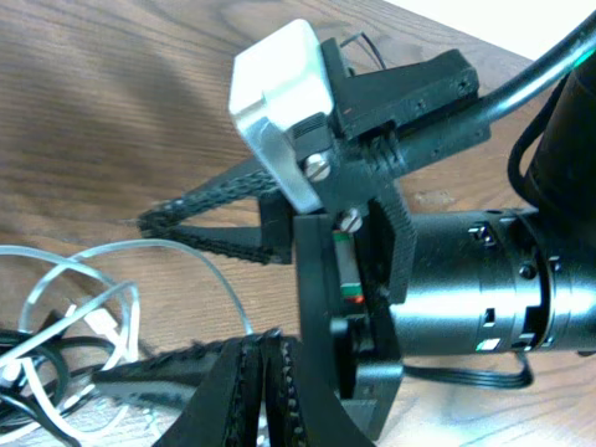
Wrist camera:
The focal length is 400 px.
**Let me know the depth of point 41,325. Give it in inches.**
10.1 inches.

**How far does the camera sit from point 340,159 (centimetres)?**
10.8 centimetres.

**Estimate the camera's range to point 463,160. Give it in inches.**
24.5 inches.

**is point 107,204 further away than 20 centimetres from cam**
Yep.

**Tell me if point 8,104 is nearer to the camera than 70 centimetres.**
Yep.

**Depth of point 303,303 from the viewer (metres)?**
0.129 metres.

